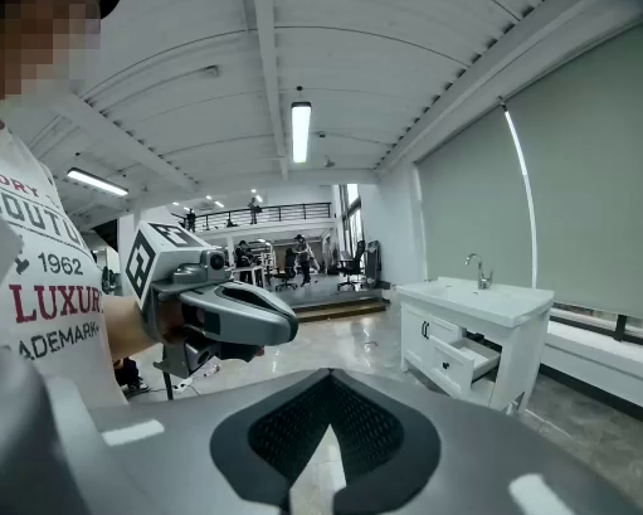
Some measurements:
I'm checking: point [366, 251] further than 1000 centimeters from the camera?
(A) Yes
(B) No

B

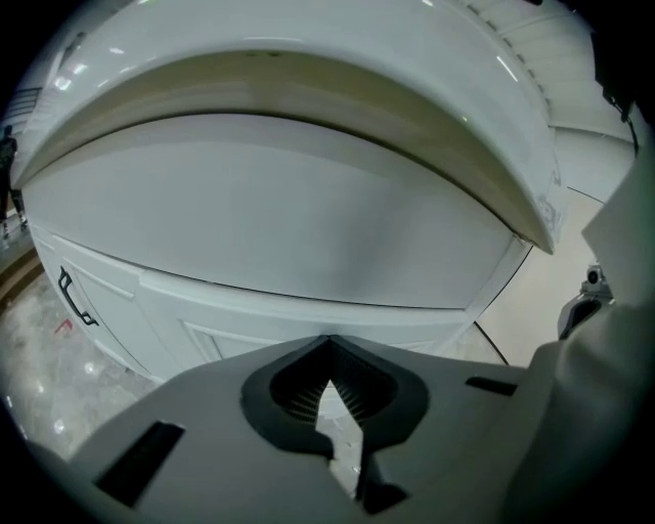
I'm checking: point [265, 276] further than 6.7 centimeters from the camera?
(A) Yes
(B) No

A

